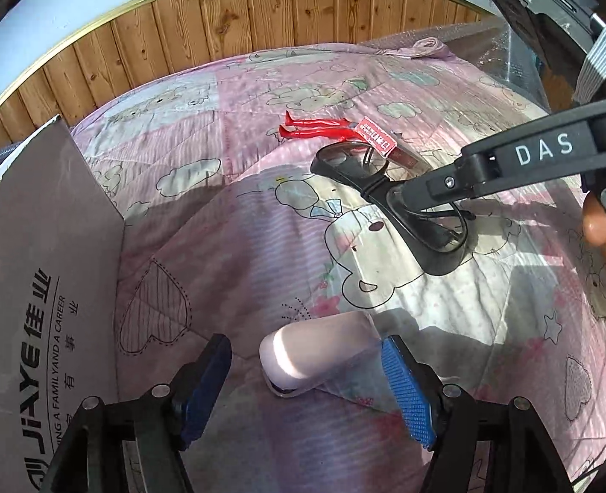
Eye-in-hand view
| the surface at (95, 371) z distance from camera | 102 millimetres. |
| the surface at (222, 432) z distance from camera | 107 millimetres. |
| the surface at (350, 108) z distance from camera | 290 millimetres. |
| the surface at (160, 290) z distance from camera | 158 millimetres. |
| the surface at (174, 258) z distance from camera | 172 millimetres. |
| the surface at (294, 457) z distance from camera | 99 millimetres. |
